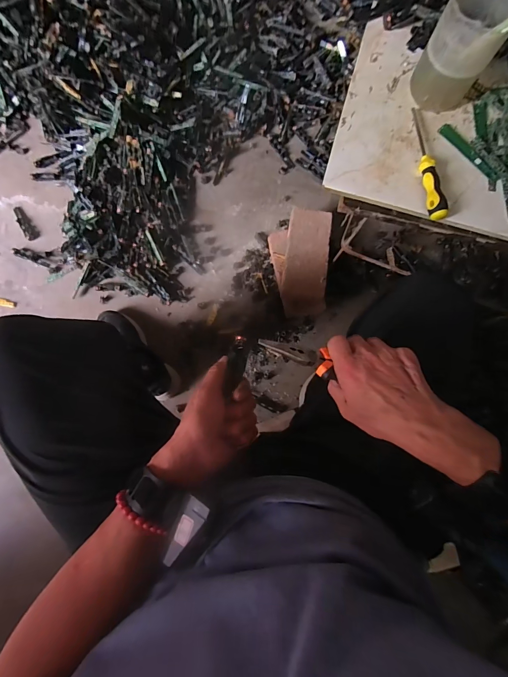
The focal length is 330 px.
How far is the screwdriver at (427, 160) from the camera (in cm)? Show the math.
Edge pixels: (412, 108), (440, 220)
True size across the line of sight ≈ 14.2 cm
Apparent size = √((440 − 412)² + (220 − 108)²) = 115 px
Depth = focal length × true size / apparent size = 330 × 14.2 / 115 = 40.7 cm
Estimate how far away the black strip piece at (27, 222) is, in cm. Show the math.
Edge pixels: (14, 206), (36, 239)
True size across the line of sight ≈ 9.8 cm
Apparent size = √((36 − 14)² + (239 − 206)²) = 40 px
Depth = focal length × true size / apparent size = 330 × 9.8 / 40 = 80.9 cm
